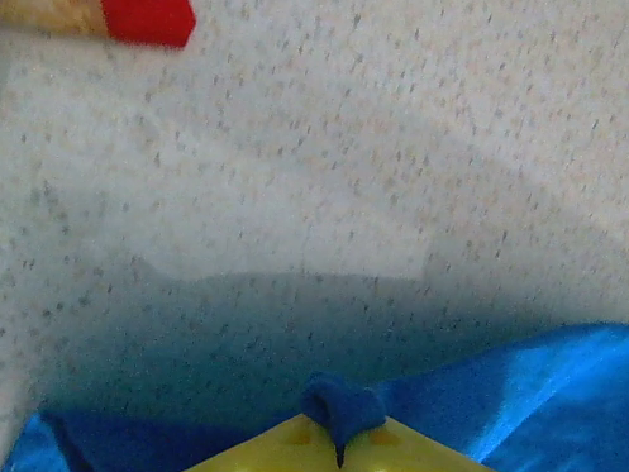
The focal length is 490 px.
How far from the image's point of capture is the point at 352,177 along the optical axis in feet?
0.742

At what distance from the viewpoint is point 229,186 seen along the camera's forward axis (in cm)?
20.1

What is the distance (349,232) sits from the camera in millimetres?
226

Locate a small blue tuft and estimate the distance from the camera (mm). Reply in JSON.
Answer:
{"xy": [342, 405], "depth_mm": 85}

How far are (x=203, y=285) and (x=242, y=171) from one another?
4.9cm

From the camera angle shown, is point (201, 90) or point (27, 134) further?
point (201, 90)

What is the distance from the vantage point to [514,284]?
0.906ft

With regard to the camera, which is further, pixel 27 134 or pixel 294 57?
pixel 294 57

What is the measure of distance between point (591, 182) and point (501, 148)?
0.269 feet

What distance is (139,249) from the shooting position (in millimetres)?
186

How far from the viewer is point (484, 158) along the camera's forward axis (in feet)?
0.859

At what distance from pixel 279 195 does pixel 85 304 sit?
3.36 inches

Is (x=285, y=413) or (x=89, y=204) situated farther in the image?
(x=285, y=413)

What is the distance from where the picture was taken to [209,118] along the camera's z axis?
196 mm

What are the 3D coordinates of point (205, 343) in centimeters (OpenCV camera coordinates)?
(-4.4, 4.3, 19.9)

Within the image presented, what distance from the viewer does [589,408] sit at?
0.309 m

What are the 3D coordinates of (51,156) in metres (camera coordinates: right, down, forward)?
(-0.090, -0.027, 0.173)

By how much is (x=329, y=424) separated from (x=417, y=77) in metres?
0.197
